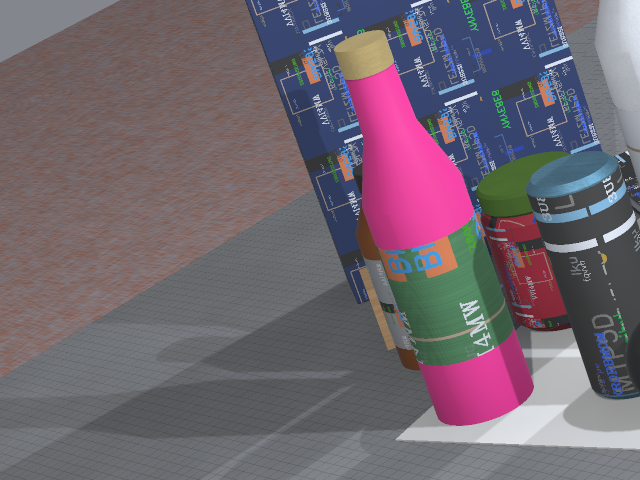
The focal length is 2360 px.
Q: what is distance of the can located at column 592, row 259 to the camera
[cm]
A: 129
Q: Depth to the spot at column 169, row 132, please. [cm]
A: 506
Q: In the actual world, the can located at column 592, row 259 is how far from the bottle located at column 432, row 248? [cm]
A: 9
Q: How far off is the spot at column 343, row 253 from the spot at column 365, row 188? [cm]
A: 26
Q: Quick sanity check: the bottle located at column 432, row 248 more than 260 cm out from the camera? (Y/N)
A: N
